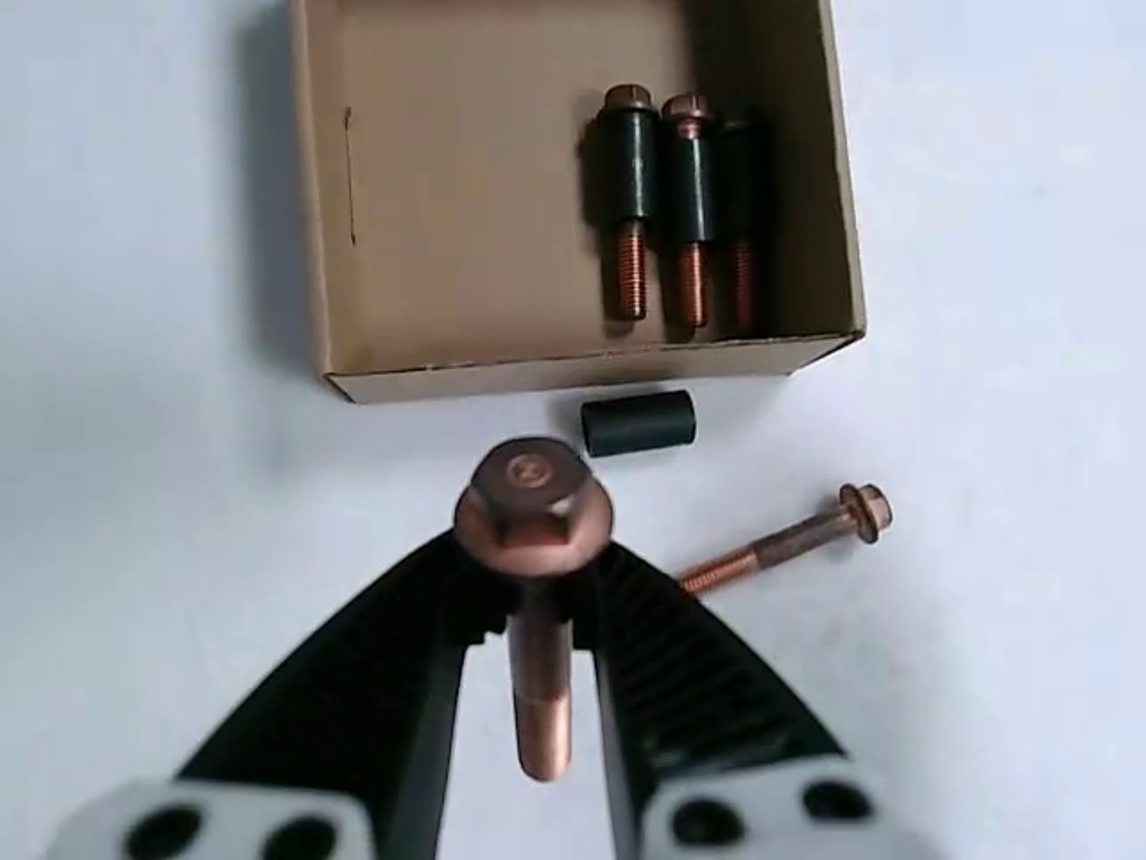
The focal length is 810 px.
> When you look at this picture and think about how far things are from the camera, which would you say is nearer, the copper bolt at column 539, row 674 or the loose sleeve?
the copper bolt
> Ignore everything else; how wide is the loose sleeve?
1.8 cm
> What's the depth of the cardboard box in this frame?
29.4 cm
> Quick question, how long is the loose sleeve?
3.9 cm
